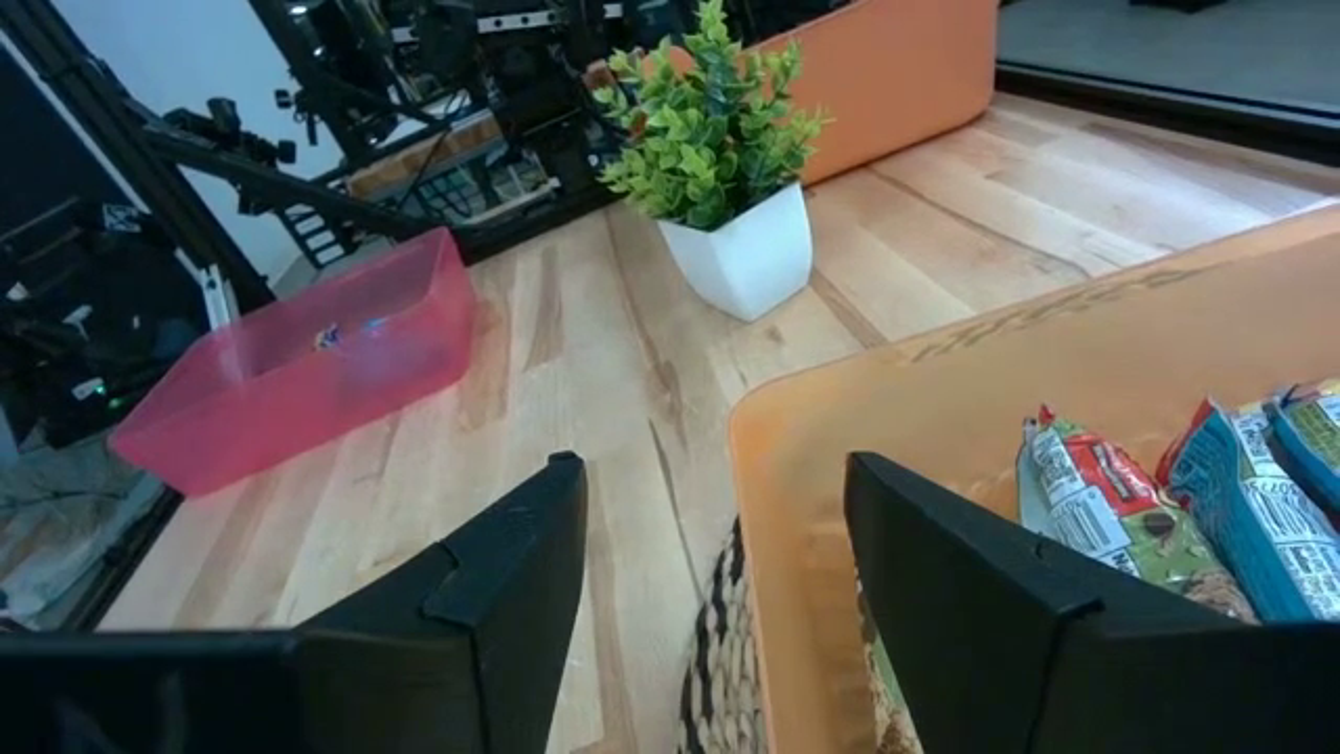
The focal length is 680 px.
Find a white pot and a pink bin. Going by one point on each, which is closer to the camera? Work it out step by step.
White pot: pixel (746, 262), depth ≈ 38.6 cm
Pink bin: pixel (338, 355), depth ≈ 47.1 cm
Comparison: 38.6 < 47.1
Closer to the camera: white pot
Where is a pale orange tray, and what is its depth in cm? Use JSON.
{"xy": [1217, 321], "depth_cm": 21.3}
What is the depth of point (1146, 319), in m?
0.215
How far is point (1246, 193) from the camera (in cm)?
33.8
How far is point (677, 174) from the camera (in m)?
0.363
